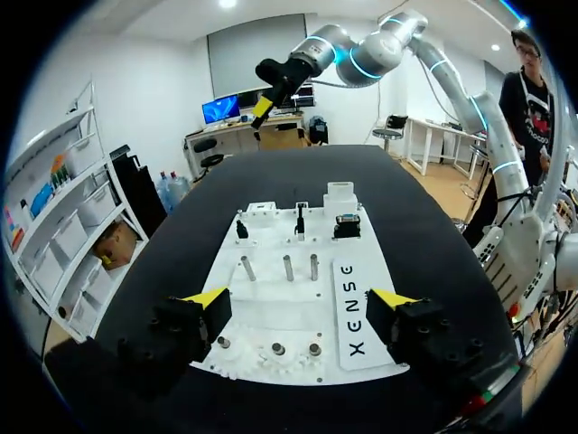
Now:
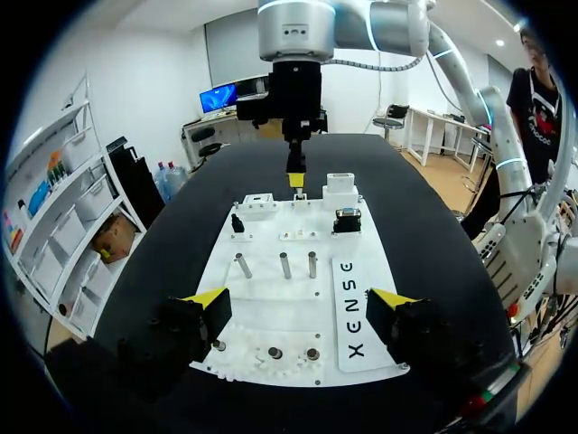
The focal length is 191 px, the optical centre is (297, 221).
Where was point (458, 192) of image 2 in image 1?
[457, 199]
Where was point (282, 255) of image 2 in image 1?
[285, 257]
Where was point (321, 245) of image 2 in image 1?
[322, 249]
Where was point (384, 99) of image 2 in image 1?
[383, 110]
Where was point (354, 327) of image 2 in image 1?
[354, 326]
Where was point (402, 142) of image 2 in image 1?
[402, 152]
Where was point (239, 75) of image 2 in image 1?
[241, 87]
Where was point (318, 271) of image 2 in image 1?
[319, 274]
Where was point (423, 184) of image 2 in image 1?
[420, 192]
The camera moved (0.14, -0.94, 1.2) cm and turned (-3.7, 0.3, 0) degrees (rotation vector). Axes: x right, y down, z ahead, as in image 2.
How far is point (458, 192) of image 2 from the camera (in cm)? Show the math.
Match in image 1: (457, 199)
Lens distortion: too large to triangulate
Depth ≈ 166.1 cm
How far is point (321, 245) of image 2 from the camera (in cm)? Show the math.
Match in image 1: (322, 249)
Lens distortion: small
Corrected for the turn = (322, 249) rotated by (3.7, -0.3, 0) degrees = (321, 236)
Disparity in y = 236 − 245 = -9 px, too small to triangulate
Depth ≈ 26.4 cm
